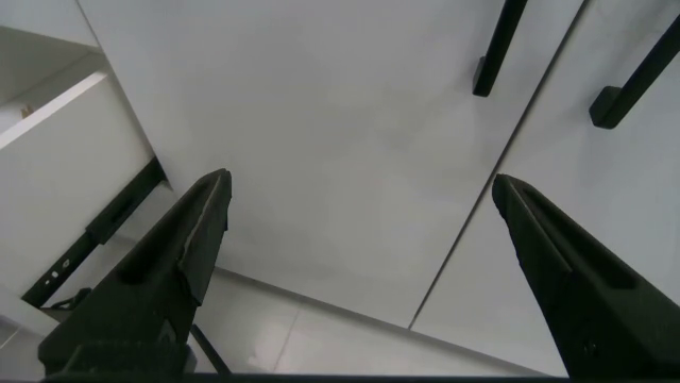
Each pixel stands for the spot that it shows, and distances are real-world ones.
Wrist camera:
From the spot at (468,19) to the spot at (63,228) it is 448 mm.
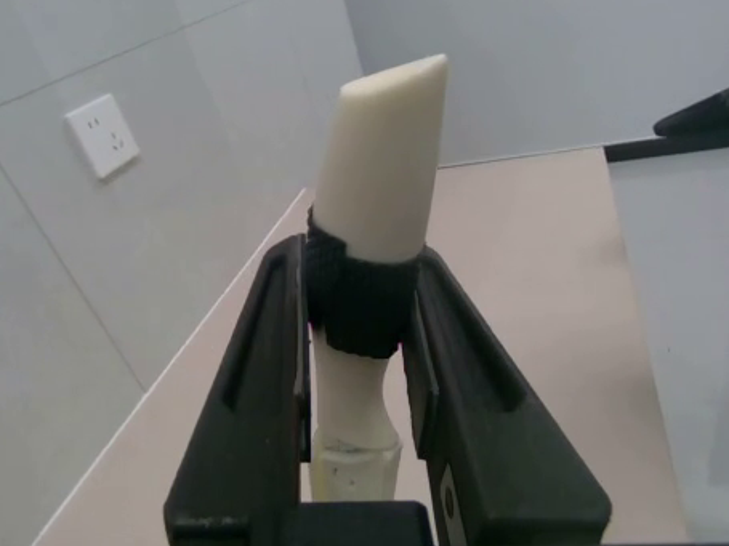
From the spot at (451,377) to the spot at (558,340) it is 573 mm.
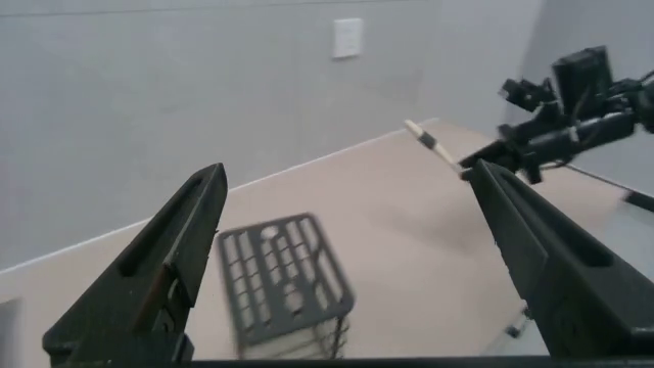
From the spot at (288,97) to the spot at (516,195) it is 700 mm.
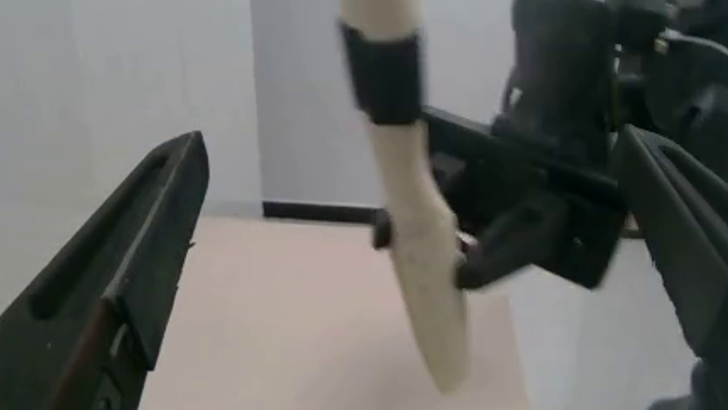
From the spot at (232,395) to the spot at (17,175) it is 370 mm.
